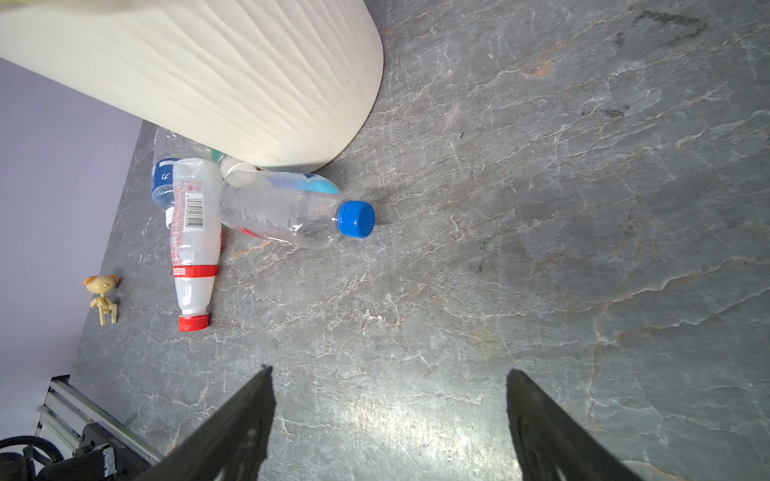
### If a vertical line swept across the image from left to right, which would it hit last: the barcode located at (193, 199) or the blue cap located at (357, 211)?
A: the blue cap
B: the barcode
A

### If a fog effect that thickens with distance were added to this image, which of the blue-labelled bottle located at (290, 207) or the barcode would look more washed out?
A: the barcode
B: the blue-labelled bottle
A

### Compared with panning right, does panning the camera left carry less or more chance of the red cap located at (191, 323) blocking the middle of the view?
A: more
B: less
A

### With a dark bar growing down from the image's top, would the red cap located at (191, 323) stay uncovered longer than the blue-labelled bottle located at (290, 207)?
A: yes
B: no
A

### If you rotated the image a full 360 degrees, which side of the blue cap located at (357, 211) would the barcode be on, right or left?
A: right
B: left
B

### Would light from a torch held at the blue-labelled bottle located at (290, 207) have to travel left or right across the picture to reach the tan toy?
A: left
B: right
A

